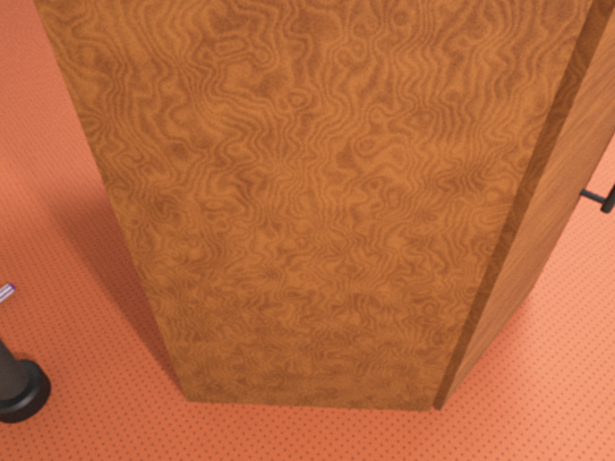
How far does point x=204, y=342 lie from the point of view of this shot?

49.5 cm

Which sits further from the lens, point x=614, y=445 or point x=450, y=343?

point x=614, y=445

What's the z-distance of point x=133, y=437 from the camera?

55.9 cm

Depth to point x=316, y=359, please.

51.0 cm

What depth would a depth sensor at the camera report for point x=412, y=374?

52.4 cm

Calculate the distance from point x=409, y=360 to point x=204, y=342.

21.0 cm

